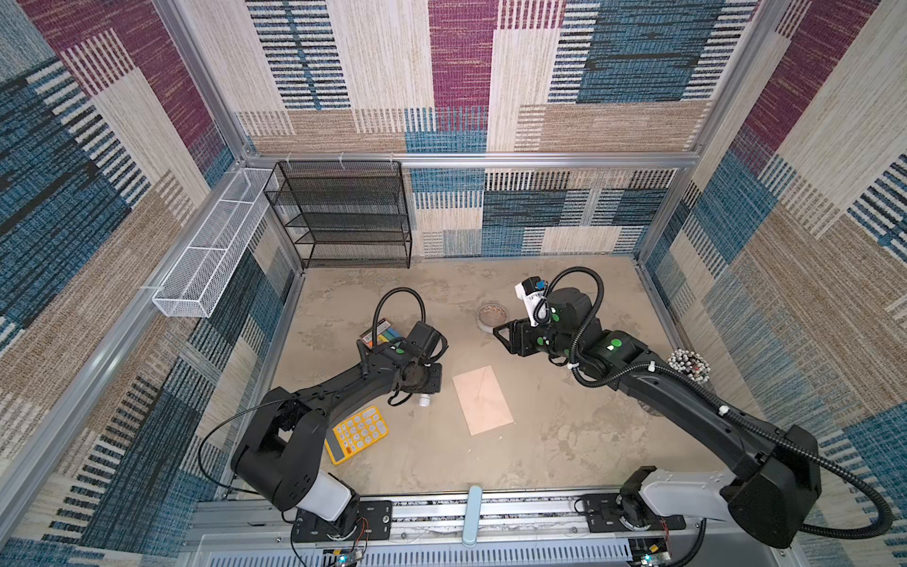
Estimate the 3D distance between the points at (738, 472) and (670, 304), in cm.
77.1
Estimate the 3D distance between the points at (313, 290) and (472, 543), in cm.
83.9
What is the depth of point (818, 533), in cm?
43.0
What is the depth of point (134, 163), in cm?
63.7
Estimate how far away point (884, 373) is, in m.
0.557
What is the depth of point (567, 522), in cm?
74.9
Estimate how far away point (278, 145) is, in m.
0.935
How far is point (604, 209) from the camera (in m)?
1.122
